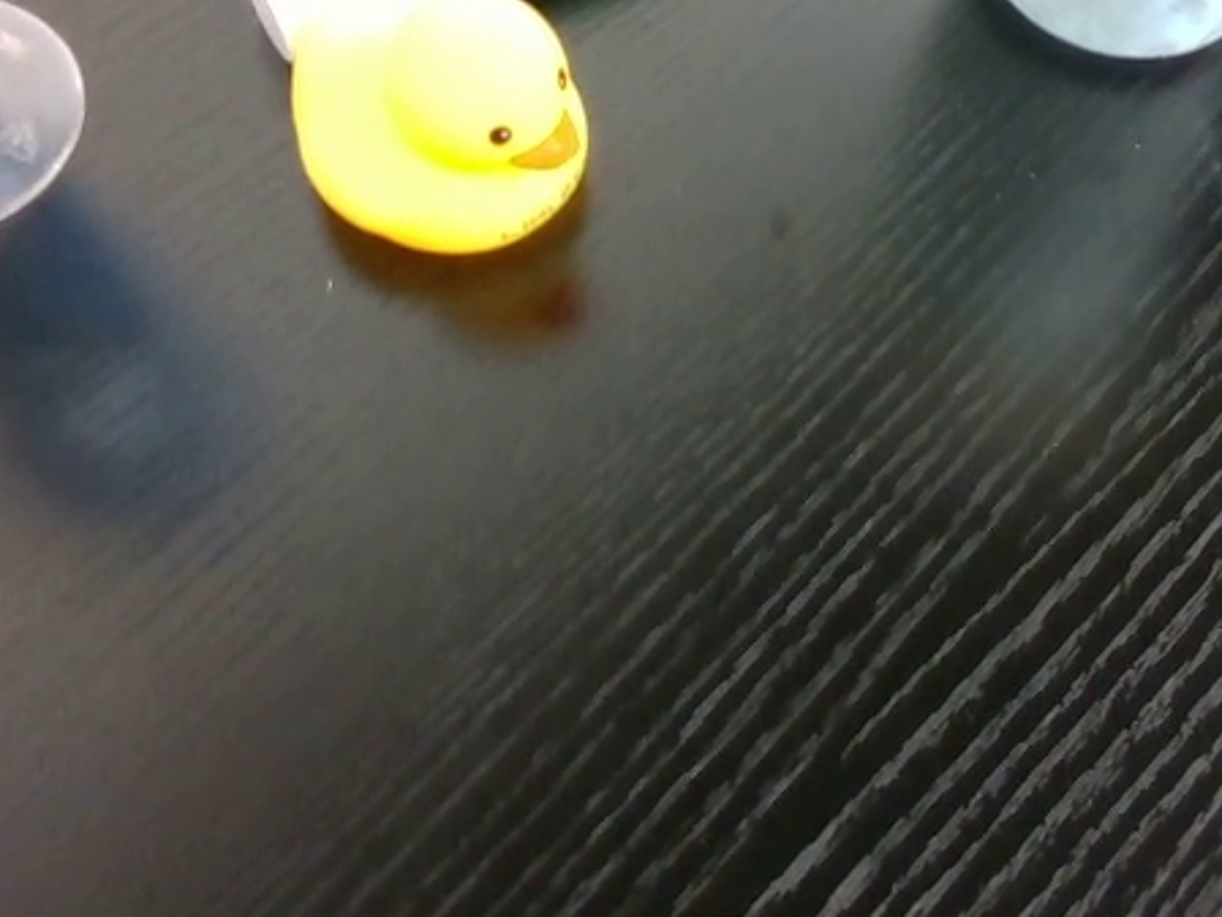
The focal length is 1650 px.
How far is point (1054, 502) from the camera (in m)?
0.269
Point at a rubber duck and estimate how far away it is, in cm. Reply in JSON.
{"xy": [442, 129], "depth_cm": 25.5}
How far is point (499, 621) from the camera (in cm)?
24.9
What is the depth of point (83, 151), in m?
0.286
